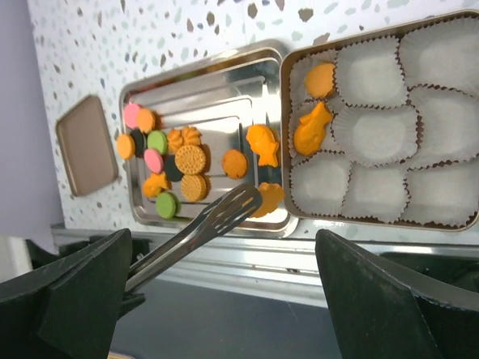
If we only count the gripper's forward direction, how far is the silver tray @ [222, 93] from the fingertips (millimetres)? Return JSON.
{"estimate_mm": 336}
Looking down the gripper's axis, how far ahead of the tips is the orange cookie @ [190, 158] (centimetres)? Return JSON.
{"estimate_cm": 28.3}
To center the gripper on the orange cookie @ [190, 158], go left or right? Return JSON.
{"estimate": "left"}
